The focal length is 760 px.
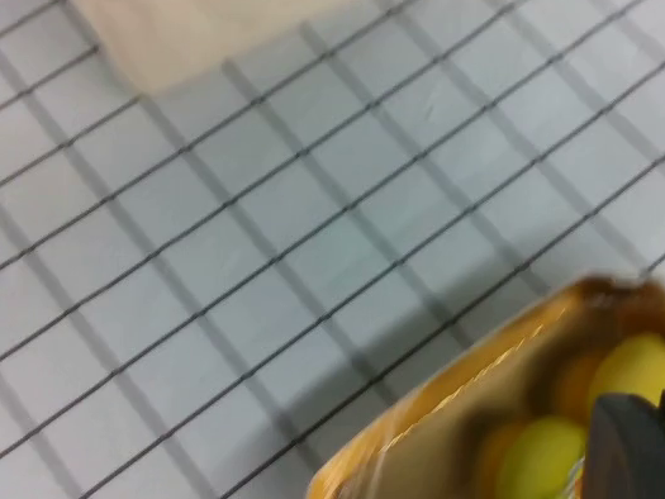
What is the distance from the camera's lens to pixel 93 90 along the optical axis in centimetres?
42.8

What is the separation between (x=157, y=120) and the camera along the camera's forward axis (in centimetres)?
42.2

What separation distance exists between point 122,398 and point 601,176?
271 millimetres

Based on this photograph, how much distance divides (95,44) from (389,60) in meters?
0.165

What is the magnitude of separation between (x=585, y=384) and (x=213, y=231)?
201 millimetres

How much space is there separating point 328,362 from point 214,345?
0.191 ft

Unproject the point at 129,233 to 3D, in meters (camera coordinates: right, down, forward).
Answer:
(-0.106, -0.008, 0.404)

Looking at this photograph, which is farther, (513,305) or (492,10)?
(492,10)

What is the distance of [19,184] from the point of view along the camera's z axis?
0.414 meters

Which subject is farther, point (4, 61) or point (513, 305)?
point (4, 61)

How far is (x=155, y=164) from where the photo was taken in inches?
16.31

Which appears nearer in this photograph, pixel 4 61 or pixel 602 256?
pixel 602 256

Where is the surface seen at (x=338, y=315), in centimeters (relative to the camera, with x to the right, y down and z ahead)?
(0.3, 3.4, 38.6)

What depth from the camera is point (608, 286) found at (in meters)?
0.366

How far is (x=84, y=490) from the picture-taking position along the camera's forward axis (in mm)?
369

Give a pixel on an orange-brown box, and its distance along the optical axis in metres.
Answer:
(479, 412), 0.364 metres

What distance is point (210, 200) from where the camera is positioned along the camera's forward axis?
0.407 metres

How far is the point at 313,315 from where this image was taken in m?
0.387
